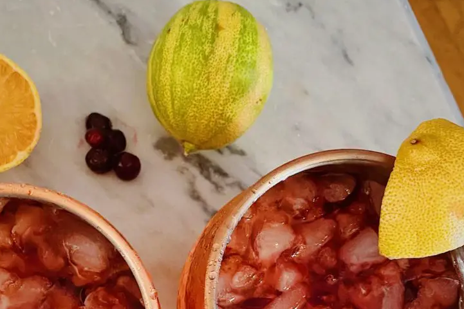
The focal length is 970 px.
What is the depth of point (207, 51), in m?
0.355
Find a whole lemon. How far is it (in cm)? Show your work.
Location: (210, 74)
Edge pixels: (192, 150), (225, 1)
Size in pixels = sqrt((225 - 192)^2 + (150 - 1)^2) = 153 px
Actual size ≈ 5.7 cm
Distance from the camera = focal length * actual size / size in pixels = 970 * 5.7 / 153 = 36.1 cm
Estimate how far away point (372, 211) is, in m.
0.345
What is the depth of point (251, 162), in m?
0.406
